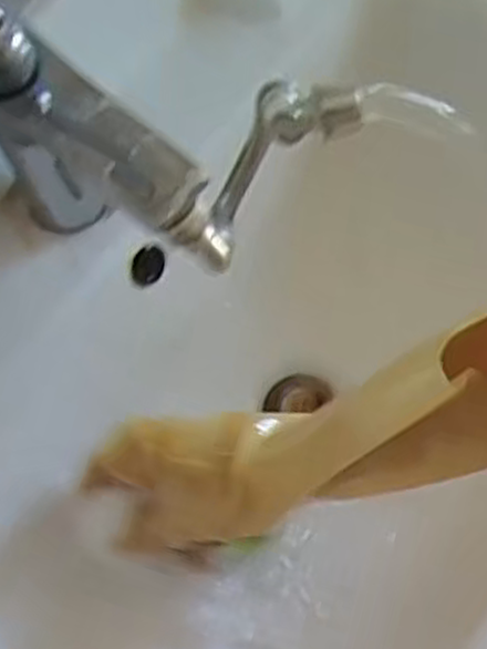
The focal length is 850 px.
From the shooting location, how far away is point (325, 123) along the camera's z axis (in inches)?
15.79

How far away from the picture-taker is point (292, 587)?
0.547 metres

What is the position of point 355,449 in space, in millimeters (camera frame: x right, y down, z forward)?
(51, 56, 378)

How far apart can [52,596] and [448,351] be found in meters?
0.297

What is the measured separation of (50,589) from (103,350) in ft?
0.498

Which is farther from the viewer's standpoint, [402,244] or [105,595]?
[402,244]

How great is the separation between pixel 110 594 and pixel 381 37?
40.5 cm

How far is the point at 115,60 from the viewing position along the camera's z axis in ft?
2.043

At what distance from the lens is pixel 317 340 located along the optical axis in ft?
1.973

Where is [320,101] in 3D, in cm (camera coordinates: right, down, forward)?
(3.6, -9.9, 40.0)

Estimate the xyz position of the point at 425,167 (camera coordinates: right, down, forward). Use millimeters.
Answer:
(117, -99, 550)

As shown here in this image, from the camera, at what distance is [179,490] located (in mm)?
469

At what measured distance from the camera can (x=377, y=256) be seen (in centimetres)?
58.1

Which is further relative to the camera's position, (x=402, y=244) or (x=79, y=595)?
(x=402, y=244)

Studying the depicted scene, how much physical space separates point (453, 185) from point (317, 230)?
93 mm

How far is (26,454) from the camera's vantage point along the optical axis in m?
0.544

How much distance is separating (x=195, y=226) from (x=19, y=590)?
0.246 meters

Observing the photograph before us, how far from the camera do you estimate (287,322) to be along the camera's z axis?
59.8cm

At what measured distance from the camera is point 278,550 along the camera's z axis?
560 millimetres

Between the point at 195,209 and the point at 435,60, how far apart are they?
0.821 ft
